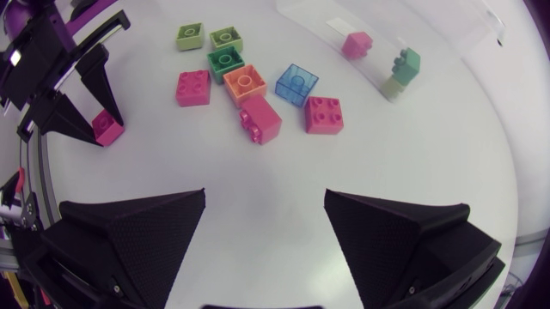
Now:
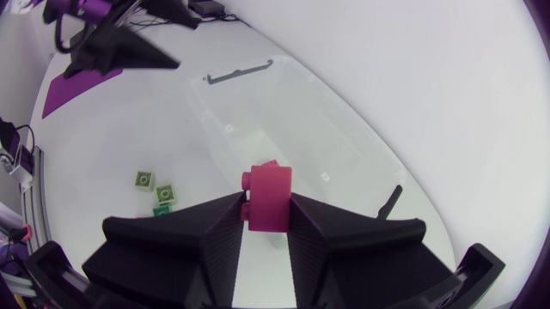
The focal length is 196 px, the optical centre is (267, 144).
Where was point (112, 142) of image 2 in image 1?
[138, 27]
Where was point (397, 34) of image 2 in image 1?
out of view
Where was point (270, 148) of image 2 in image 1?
[338, 8]
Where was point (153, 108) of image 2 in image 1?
out of view
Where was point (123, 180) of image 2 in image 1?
[155, 50]
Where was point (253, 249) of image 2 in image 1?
[362, 98]
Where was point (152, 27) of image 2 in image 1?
out of view
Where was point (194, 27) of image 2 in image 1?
out of view
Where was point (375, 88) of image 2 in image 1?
out of view
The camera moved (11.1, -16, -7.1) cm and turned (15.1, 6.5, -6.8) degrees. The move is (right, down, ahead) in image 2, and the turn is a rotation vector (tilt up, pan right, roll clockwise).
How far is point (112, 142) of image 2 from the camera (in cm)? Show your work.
Match in image 1: (138, 27)
Lens distortion: too large to triangulate
Depth by eye ~ 33.2 cm
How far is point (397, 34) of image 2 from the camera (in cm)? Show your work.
Match in image 1: out of view, so can't triangulate
Depth by eye ~ 35.6 cm
